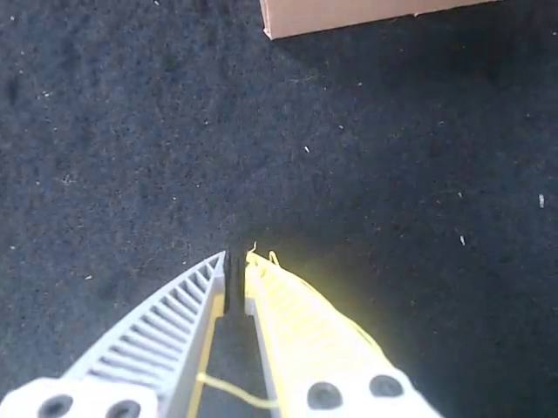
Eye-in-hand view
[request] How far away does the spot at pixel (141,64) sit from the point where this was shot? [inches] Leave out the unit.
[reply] 6.4
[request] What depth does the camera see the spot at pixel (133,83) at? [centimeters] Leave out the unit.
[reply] 16.3
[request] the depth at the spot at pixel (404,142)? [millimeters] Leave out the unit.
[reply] 155
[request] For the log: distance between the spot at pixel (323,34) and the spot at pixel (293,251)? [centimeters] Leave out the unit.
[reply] 8.8
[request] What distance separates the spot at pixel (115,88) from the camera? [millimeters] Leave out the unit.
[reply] 164
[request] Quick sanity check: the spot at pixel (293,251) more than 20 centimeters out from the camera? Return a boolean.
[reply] false
